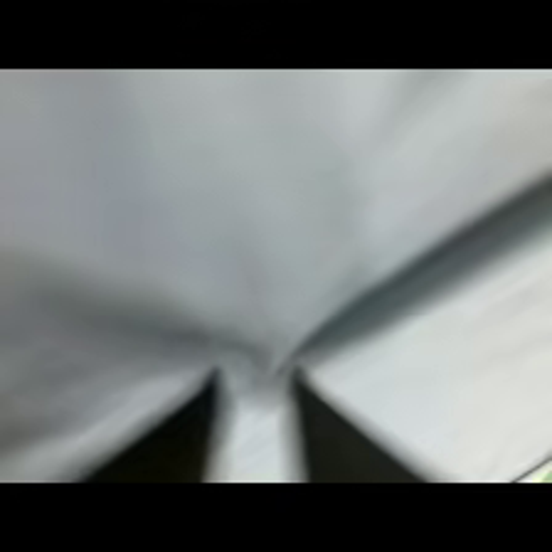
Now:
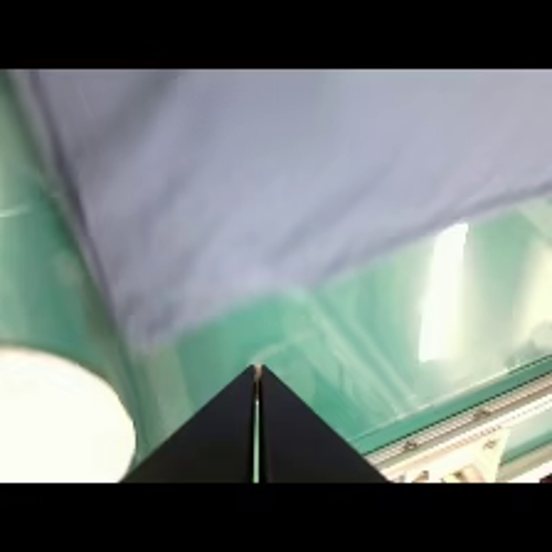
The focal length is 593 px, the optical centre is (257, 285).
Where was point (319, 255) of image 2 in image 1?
out of view
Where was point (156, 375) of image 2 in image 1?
out of view
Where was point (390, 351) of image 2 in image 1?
out of view
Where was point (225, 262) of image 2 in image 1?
out of view
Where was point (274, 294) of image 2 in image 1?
out of view
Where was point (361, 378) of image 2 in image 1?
out of view
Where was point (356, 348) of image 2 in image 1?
out of view
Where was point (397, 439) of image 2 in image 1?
out of view
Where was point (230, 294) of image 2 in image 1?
out of view
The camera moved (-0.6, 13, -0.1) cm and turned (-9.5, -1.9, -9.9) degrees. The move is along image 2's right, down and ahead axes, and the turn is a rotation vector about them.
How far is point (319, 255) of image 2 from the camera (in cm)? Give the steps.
Same point in image 1: out of view, so can't triangulate
Depth ≈ 32.8 cm
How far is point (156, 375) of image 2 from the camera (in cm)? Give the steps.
Same point in image 1: out of view, so can't triangulate
Depth ≈ 34.3 cm
